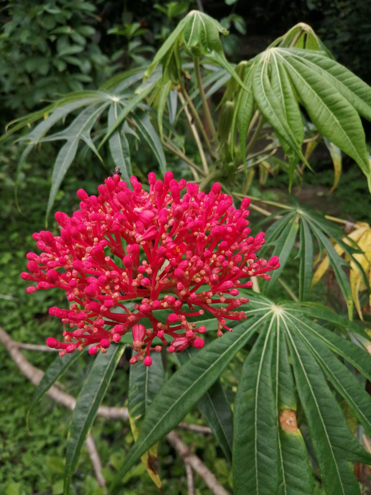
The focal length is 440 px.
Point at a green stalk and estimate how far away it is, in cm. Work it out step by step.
Pixel: (205, 101)
Endpoints: (194, 58), (216, 146)
Apparent size = √((216 - 194)² + (146 - 58)²) = 91 px
Real size ≈ 7.0 cm
Depth = focal length × real size / apparent size = 440 × 7.0 / 91 = 33.8 cm
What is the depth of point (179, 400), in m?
0.22
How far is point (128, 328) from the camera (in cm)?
20.3
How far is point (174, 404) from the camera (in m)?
0.22
